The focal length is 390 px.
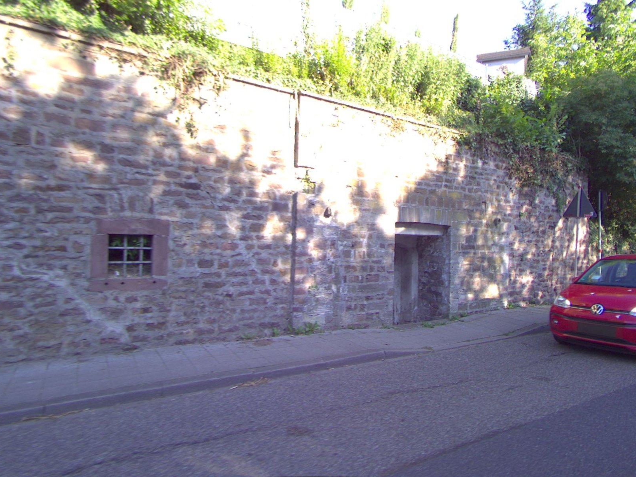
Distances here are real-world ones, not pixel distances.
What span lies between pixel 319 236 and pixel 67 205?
362cm

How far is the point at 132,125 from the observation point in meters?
5.14

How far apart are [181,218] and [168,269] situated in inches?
27.9

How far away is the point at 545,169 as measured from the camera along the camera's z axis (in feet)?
33.4

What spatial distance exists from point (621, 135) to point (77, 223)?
13.1m

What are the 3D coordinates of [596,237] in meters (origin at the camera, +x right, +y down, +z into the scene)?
(8.77, -0.02, 12.34)

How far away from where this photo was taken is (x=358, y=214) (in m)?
7.04

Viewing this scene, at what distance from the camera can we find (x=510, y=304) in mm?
9431

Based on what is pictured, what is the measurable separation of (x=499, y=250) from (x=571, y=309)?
3189mm

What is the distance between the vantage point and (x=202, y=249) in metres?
5.64

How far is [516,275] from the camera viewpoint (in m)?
9.86

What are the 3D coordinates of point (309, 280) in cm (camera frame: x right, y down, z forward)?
(-15, 68, 655)

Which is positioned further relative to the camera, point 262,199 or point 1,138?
point 262,199

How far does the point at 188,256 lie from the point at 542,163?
9195 mm

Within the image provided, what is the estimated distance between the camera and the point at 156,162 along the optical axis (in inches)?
207

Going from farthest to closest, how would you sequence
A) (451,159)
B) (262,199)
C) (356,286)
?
(451,159) → (356,286) → (262,199)

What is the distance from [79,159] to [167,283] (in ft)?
6.06

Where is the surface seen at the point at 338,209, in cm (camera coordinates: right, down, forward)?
(36, -48, 679)

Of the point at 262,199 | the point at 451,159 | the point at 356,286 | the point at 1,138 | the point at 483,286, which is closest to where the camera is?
the point at 1,138

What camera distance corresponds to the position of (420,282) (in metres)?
9.17

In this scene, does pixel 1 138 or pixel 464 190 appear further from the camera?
pixel 464 190

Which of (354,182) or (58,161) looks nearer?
(58,161)

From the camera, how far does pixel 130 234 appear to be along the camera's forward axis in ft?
17.4
